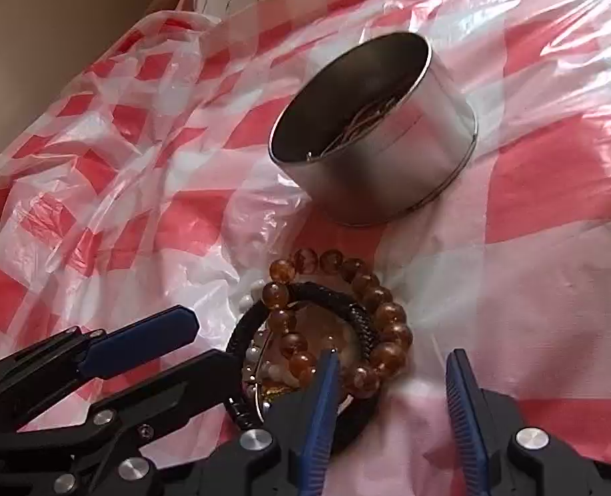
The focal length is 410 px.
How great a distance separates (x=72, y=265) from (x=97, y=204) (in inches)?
3.99

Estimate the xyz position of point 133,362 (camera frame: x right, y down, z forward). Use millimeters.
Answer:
(-80, 50, 171)

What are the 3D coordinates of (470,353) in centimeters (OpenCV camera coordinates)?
(5.1, 3.4, 11.9)

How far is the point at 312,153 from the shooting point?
0.234m

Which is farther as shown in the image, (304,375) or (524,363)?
(304,375)

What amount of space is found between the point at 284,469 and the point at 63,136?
553 millimetres

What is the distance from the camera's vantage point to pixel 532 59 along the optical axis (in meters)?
0.175

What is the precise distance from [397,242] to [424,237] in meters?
0.015

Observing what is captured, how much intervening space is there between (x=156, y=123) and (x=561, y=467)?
1.980 ft

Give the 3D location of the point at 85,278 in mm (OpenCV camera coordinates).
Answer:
(-232, 28, 384)

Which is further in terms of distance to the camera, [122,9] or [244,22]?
[122,9]

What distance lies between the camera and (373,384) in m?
0.126

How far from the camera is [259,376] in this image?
0.176 m

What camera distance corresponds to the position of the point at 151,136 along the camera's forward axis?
0.551 metres

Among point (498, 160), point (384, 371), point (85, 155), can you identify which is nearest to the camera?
point (384, 371)

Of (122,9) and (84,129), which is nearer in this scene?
(84,129)

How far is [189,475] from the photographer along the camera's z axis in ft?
0.251

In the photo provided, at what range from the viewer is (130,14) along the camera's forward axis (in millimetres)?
991

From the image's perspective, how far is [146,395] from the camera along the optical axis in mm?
120

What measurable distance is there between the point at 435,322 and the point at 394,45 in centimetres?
15.5

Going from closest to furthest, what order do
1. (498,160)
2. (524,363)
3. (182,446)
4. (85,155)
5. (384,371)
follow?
(524,363)
(384,371)
(498,160)
(182,446)
(85,155)

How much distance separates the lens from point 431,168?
17.1cm

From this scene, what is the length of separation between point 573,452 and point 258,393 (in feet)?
0.433
